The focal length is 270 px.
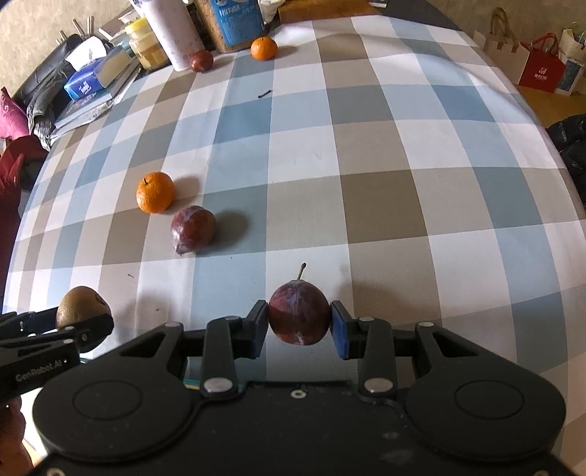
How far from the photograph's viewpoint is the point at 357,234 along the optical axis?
20.6 cm

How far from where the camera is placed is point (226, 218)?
0.232 meters

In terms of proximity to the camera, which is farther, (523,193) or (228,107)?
(228,107)

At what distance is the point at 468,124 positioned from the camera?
0.758 feet

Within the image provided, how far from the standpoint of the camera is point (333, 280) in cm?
19.6

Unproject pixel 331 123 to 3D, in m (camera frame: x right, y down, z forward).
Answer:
(0.032, -0.116, 0.255)

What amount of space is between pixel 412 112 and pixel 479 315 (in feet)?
0.680

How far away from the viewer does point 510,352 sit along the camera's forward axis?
14.8cm

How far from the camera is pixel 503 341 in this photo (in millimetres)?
153

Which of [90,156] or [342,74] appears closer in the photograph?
[342,74]

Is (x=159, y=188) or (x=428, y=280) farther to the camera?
(x=159, y=188)

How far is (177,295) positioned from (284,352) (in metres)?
0.103

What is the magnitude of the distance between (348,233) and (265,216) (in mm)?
69

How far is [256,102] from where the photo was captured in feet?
0.947

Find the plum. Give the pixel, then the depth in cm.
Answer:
(299,311), 12.6 cm

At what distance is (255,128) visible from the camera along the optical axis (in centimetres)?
27.0

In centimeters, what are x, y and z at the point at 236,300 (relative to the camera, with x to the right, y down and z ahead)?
(-4.9, 4.6, 20.2)

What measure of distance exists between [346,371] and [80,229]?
1.138 feet
